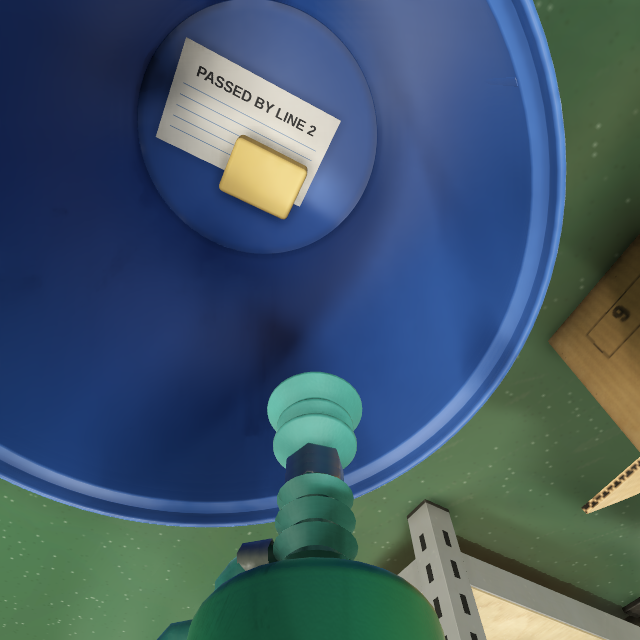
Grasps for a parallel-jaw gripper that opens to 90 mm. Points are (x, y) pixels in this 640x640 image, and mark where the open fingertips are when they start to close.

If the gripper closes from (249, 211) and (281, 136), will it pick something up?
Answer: No

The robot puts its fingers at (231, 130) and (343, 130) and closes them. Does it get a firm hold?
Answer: No

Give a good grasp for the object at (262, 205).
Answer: [[220, 202], [311, 146]]

